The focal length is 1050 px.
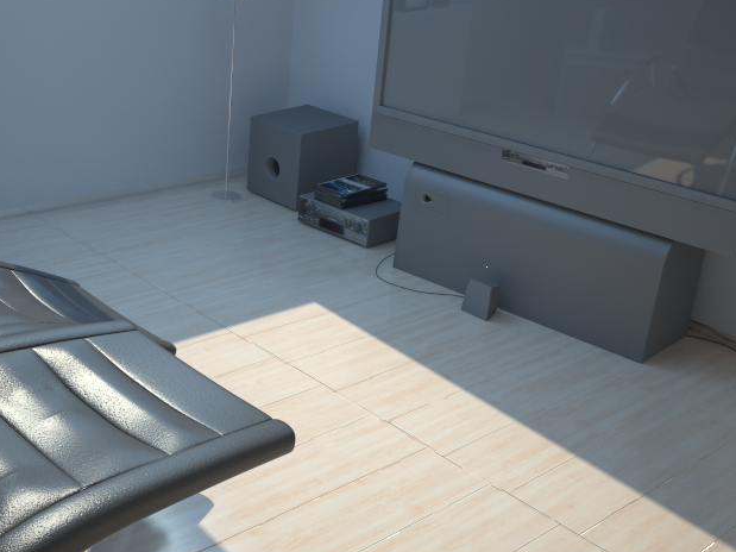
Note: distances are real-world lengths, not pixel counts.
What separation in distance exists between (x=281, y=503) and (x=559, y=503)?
82 cm

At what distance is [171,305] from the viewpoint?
415cm

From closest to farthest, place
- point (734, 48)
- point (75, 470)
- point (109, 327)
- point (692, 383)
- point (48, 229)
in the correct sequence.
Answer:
point (75, 470)
point (109, 327)
point (734, 48)
point (692, 383)
point (48, 229)

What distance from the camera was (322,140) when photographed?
531cm

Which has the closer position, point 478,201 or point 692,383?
point 692,383

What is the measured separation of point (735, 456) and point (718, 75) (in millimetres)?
1282

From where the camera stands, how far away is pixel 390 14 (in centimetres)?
451

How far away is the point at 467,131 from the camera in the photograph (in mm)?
4381

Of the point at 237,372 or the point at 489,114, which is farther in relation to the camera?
the point at 489,114

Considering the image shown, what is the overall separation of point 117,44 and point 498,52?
1.91 metres

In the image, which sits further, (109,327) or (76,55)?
(76,55)

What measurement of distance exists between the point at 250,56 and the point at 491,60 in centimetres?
180

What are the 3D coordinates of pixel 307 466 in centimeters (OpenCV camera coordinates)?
(-18, 57, 317)

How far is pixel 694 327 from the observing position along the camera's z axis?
4419 mm

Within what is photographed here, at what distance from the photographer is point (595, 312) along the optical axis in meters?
4.16

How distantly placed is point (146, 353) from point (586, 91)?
92.3 inches

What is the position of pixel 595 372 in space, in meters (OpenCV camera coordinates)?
(0.84, 0.36, 3.96)

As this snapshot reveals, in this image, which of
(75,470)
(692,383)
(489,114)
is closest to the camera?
(75,470)

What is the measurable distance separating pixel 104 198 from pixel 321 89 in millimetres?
1325

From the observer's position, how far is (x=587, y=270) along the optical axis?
13.6ft

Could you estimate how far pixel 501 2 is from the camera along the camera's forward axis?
4.16 meters

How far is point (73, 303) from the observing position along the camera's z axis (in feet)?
10.3

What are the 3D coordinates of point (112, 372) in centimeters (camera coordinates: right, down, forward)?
(-53, 20, 216)
